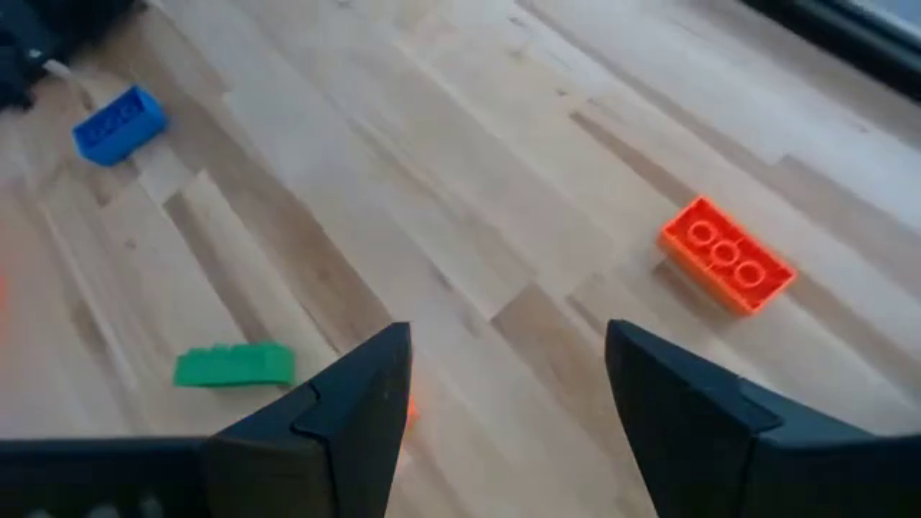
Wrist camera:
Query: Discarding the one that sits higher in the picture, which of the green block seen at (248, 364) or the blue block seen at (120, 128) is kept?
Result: the green block
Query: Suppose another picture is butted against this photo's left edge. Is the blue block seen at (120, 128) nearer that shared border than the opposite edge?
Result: yes
